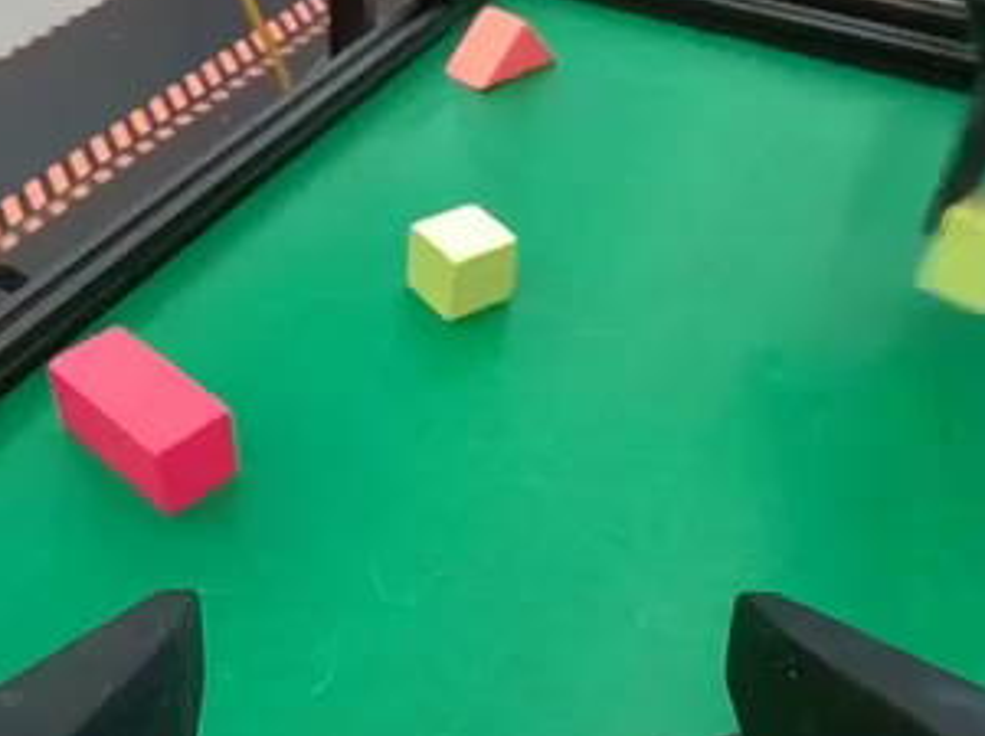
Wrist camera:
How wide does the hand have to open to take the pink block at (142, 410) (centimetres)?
3.9 cm
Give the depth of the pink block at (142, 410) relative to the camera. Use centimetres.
34.2 cm
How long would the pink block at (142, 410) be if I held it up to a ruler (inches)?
2.7 in
